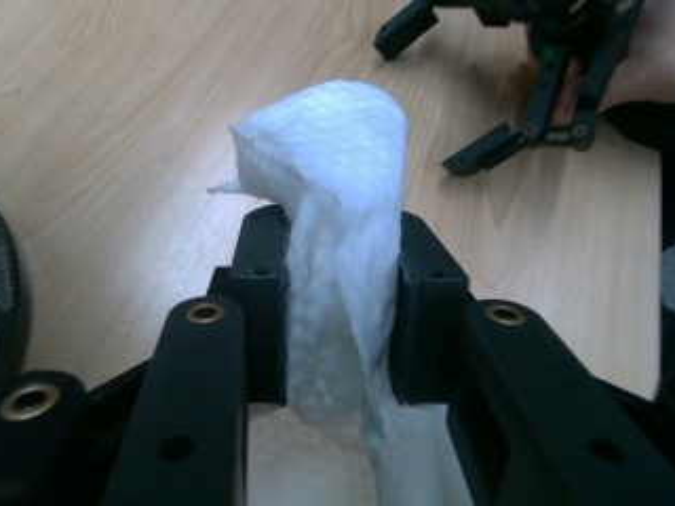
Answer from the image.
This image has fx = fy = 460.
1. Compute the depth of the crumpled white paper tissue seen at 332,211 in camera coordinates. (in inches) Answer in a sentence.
The depth at the crumpled white paper tissue seen at 332,211 is 3.5 inches.
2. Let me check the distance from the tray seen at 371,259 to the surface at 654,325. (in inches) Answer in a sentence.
No tray in view, so I can't say.
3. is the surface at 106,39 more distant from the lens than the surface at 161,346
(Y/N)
Y
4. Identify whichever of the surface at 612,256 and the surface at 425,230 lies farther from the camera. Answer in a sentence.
When the surface at 612,256 and the surface at 425,230 are compared by camera distance, the farther is the surface at 612,256.
